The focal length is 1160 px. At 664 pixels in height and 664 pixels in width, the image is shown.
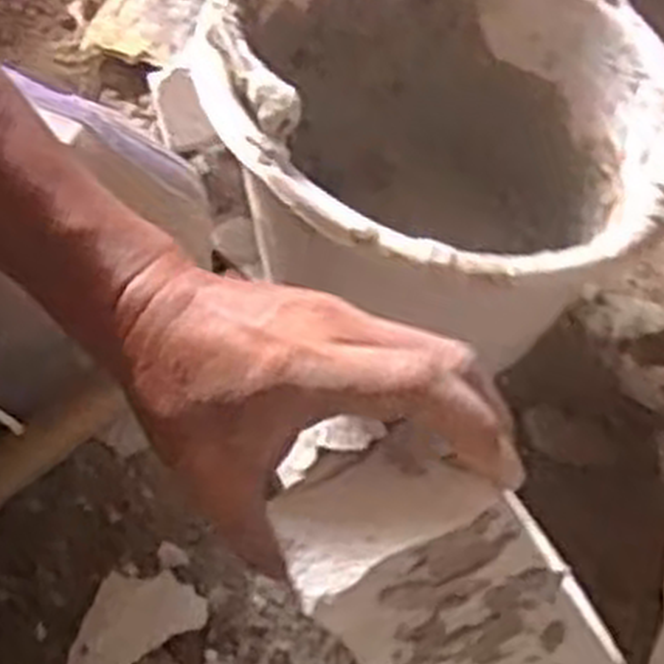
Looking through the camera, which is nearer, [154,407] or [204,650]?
[154,407]

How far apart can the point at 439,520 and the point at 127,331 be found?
12.8 cm

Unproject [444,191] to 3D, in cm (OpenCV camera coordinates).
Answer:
(7.8, -9.8, 80.8)

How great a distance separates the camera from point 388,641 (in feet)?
1.352

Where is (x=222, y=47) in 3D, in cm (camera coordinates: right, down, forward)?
(-5.8, -15.0, 59.7)

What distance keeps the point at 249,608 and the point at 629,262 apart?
337 millimetres

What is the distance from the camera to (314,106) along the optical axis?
81.4 cm

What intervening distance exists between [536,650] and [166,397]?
0.170 metres

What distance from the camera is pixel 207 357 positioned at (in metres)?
0.401

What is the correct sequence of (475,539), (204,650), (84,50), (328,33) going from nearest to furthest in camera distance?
(475,539)
(204,650)
(328,33)
(84,50)

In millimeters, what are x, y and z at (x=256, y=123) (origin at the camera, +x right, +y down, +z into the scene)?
(-38, -107, 584)

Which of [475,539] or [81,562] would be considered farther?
[81,562]

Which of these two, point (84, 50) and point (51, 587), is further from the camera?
point (84, 50)

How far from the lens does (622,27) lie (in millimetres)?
667

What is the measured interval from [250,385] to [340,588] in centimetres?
7.1

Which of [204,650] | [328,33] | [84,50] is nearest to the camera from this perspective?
[204,650]

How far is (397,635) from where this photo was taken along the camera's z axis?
41.0 cm

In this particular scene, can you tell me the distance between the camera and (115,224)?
0.426 m

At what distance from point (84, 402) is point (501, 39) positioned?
1.128ft

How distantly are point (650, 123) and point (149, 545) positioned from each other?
0.385 m

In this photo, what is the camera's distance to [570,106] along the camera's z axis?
0.717m

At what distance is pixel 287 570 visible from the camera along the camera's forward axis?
402 mm

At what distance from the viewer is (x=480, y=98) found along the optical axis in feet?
2.476
